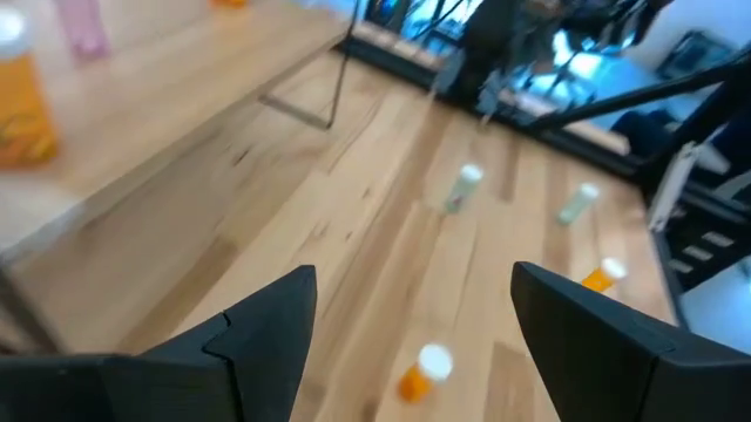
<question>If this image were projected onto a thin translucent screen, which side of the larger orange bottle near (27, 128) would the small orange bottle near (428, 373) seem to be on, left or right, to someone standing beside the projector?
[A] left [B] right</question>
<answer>B</answer>
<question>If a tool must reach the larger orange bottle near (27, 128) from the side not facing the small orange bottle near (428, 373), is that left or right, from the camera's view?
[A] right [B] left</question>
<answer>B</answer>
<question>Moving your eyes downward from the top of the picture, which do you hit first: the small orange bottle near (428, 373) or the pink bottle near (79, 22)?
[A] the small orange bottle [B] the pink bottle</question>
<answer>B</answer>
